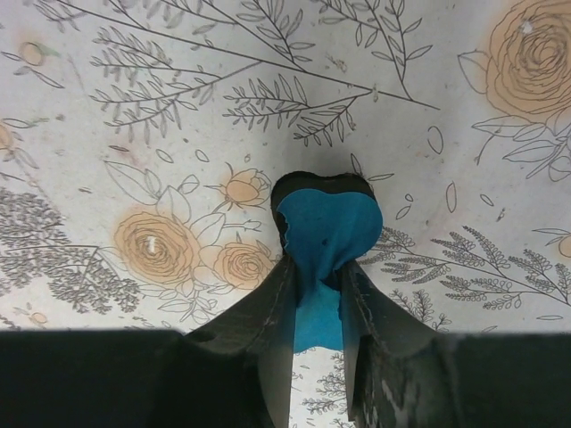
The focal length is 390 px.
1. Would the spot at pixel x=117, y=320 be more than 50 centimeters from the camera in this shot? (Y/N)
N
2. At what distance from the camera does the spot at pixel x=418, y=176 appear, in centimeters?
14.6 centimeters
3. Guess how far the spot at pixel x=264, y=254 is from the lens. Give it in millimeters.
175 millimeters
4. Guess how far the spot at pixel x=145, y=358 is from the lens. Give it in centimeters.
3.4 centimeters
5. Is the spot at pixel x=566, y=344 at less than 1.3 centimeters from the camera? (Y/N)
N
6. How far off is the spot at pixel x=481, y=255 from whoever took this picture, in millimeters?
157 millimeters
